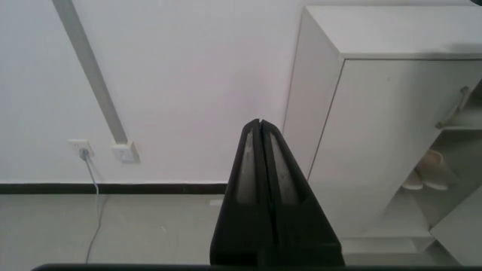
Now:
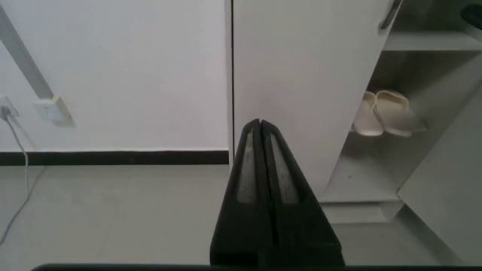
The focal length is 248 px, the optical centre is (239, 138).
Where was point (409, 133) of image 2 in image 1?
[445, 187]
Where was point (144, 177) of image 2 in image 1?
[198, 206]
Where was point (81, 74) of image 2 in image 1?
[157, 125]
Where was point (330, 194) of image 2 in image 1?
[371, 230]
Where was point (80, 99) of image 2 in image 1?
[151, 144]
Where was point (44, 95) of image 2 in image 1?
[121, 141]
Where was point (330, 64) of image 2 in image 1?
[397, 152]
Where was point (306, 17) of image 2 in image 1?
[386, 126]
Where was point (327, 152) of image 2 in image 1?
[378, 205]
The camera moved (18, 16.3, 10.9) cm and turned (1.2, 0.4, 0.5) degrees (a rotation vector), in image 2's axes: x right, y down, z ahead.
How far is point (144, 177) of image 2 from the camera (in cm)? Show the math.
Match in image 1: (198, 206)
Lens distortion: small
With the camera's turn undone = (198, 206) rotated by (-1.2, -0.4, -0.5) degrees = (197, 212)
Disparity in x = 197 − 144 = 53 px
Pixels from centre = 197 − 239 = -42 px
Depth = (focal length × move right − pixels from centre × move ahead) ÷ disparity = (248 × 18 − (-42) × 10.9) ÷ 53 = (4464 − (-457.8)) ÷ 53 = 4921.8 ÷ 53 = 92.9 cm
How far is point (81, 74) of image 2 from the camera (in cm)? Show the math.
Match in image 1: (157, 125)
Lens distortion: small
With the camera's turn undone = (157, 125) rotated by (-1.2, -0.4, -0.5) degrees = (155, 131)
Disparity in x = 155 − 81 = 74 px
Pixels from centre = 155 − 239 = -84 px
Depth = (focal length × move right − pixels from centre × move ahead) ÷ disparity = (248 × 18 − (-84) × 10.9) ÷ 74 = (4464 − (-915.6)) ÷ 74 = 5379.6 ÷ 74 = 72.7 cm
